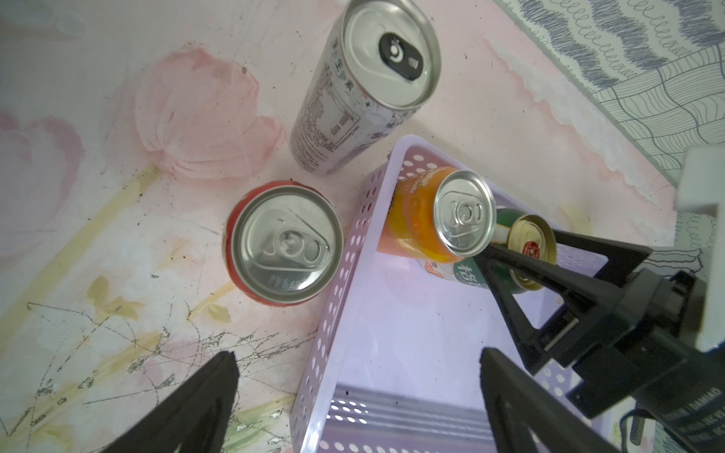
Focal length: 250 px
Move the jaws to point at the orange can at (441, 214): how far each way? (Unit: cm) No need to be exact. Reply in plain English.
Needs 5 centimeters to the right and 2 centimeters up to point at the orange can at (441, 214).
Looking at this frame, how far are the fingertips from the slim can at (283, 242)? (Unit: cm) No need to be exact. Reply in plain English.
About 6 centimeters.
Give the along-axis distance from the fingertip plane to the orange can at (441, 214). (Unit: cm) No need to be exact. Reply in plain English.
It's 9 centimeters.
